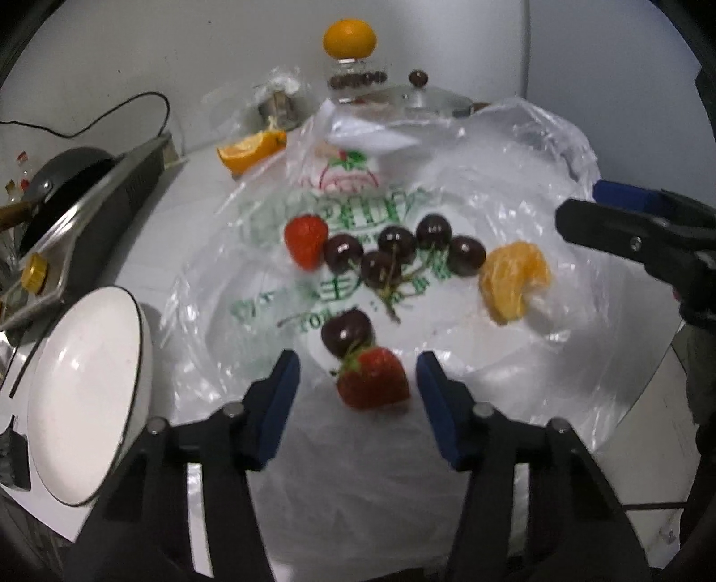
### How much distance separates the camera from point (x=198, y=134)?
47.1 centimeters

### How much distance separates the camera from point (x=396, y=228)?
19.0 centimeters

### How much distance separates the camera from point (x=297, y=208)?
21.5 centimeters

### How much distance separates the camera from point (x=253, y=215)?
19.3 centimeters

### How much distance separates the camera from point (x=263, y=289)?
19.0 centimeters

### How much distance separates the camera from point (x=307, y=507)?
9.8 centimeters

